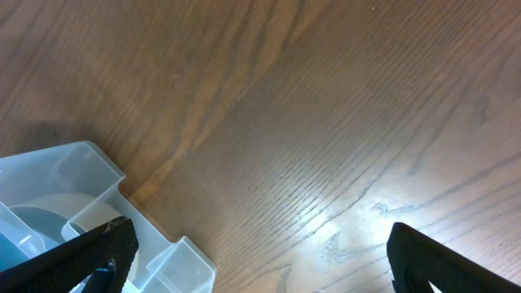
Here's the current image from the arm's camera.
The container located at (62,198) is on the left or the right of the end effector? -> left
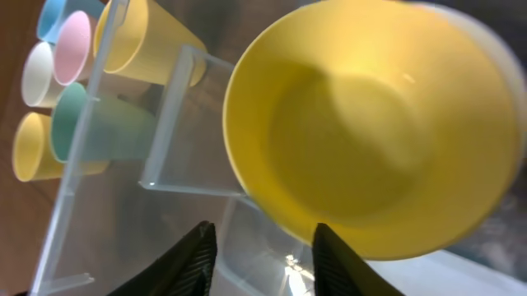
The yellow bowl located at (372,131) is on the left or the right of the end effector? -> right
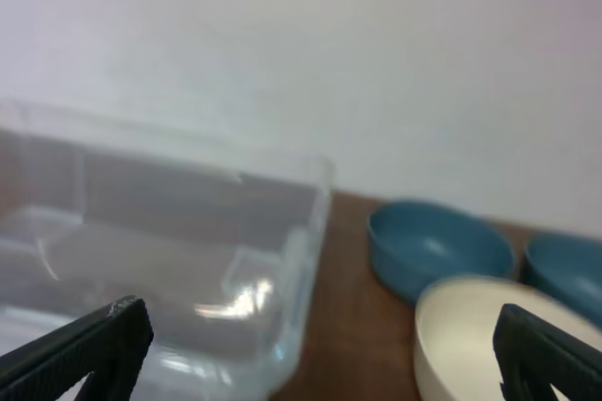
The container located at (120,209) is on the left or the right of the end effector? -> left
